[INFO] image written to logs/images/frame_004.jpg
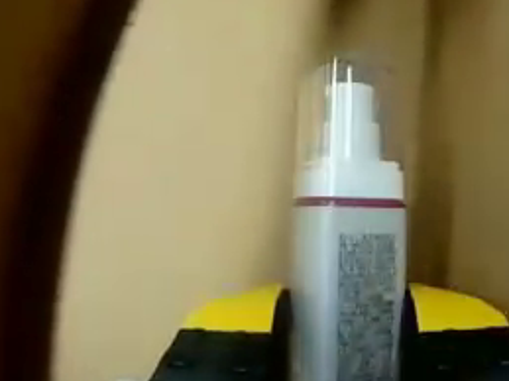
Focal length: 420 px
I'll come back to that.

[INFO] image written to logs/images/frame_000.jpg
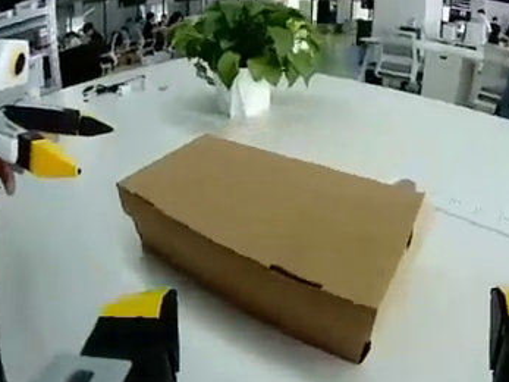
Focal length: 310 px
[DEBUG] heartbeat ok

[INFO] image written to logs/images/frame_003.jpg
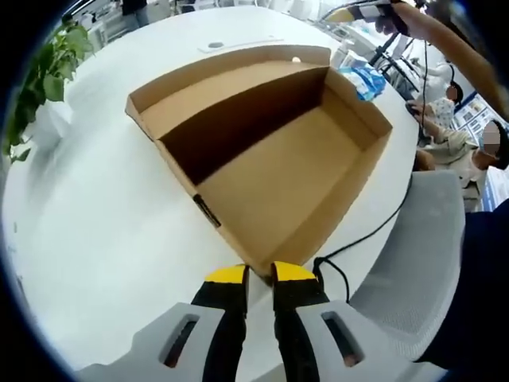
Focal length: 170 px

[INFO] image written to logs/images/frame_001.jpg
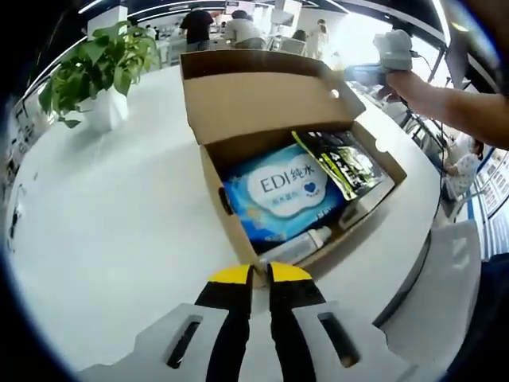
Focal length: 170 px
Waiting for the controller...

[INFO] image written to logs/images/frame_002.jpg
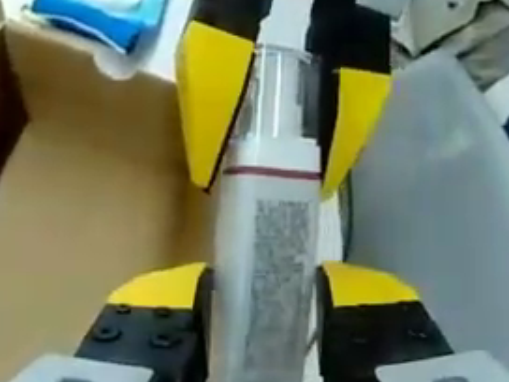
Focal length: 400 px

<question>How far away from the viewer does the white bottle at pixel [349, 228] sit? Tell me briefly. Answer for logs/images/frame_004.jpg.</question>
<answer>105 mm or so.</answer>
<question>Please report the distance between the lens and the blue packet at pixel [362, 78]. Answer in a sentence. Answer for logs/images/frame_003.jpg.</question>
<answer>It's about 340 mm away.</answer>
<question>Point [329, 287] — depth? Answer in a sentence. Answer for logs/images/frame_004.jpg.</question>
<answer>I'd estimate 104 mm.</answer>
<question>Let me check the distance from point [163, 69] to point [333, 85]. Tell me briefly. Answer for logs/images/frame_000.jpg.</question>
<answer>Best guess: 938 mm.</answer>
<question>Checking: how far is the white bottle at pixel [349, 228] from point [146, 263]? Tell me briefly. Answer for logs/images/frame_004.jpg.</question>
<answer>75 mm or so.</answer>
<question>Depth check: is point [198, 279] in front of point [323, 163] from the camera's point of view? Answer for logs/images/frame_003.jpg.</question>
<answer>Yes</answer>
